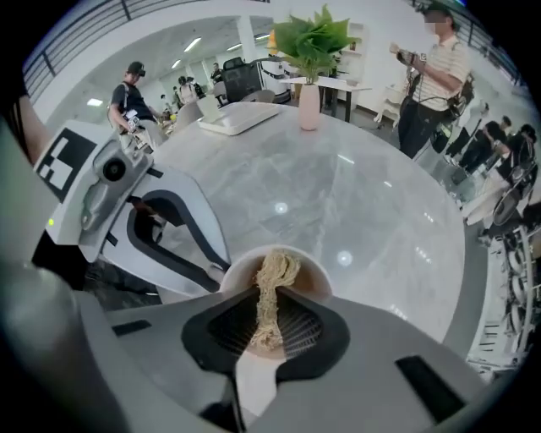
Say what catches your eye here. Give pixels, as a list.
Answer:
- cup (321, 280)

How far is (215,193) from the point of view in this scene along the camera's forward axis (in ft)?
0.838

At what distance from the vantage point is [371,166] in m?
0.237

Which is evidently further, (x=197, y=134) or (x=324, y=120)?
(x=197, y=134)

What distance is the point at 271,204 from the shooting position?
0.223m

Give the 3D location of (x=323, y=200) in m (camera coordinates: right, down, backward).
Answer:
(0.092, -0.034, -0.213)

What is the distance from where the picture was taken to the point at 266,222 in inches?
8.21

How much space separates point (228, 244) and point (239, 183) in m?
0.128

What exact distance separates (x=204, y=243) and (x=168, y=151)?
583mm

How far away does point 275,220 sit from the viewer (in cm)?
20.9

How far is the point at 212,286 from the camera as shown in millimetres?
84

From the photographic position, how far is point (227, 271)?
10.1 centimetres

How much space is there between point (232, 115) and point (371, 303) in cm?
69.9

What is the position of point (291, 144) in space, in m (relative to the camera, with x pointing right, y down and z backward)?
(0.053, -0.195, -0.297)

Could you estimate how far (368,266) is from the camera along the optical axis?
0.505 feet

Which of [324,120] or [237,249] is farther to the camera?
[324,120]

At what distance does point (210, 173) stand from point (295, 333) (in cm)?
33.6
